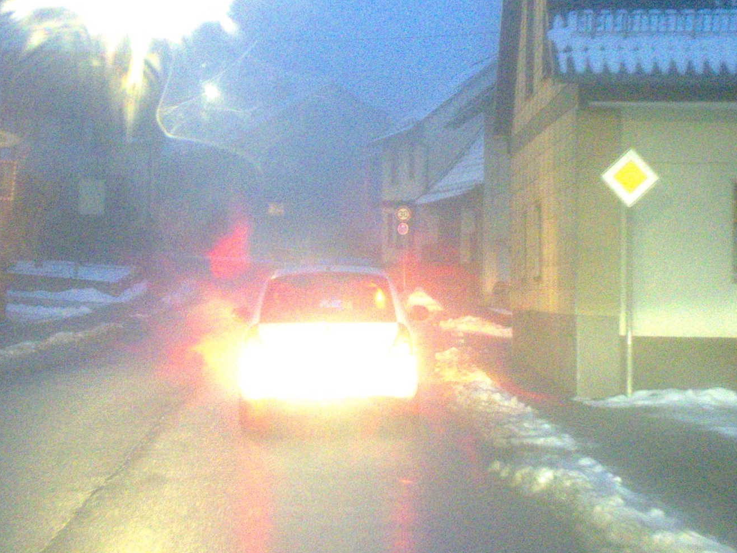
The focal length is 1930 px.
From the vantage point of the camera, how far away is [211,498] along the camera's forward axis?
1206cm

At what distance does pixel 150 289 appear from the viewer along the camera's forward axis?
57.0m

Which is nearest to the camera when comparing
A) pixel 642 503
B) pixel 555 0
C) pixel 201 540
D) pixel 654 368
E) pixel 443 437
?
pixel 201 540

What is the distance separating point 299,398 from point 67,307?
3194 centimetres

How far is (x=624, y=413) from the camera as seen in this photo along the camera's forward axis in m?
18.2

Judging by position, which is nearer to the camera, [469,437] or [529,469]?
[529,469]

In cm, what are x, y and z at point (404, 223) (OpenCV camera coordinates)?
(140, -203, 7442)

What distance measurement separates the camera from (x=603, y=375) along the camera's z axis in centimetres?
1895

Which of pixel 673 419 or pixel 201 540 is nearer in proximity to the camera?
pixel 201 540

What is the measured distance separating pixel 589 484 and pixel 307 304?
5.08 m

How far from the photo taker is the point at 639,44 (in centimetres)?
1866

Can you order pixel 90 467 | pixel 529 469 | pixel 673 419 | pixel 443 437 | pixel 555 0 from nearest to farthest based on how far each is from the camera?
pixel 529 469
pixel 90 467
pixel 443 437
pixel 673 419
pixel 555 0

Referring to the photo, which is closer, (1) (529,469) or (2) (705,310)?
(1) (529,469)

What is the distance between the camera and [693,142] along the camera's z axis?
61.2 feet

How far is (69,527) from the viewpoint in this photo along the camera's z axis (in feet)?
34.9

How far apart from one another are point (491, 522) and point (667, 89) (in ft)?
27.3

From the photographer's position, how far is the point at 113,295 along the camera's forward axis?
56.1 m

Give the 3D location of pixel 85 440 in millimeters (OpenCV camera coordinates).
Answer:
(-2330, 1341, 15902)

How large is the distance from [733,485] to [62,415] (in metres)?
7.60

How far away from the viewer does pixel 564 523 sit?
10.8 m

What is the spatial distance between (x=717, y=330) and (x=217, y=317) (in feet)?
18.1

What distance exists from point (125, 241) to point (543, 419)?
2353 inches

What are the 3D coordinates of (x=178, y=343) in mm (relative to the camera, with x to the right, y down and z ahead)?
(-1575, 550, 15987)
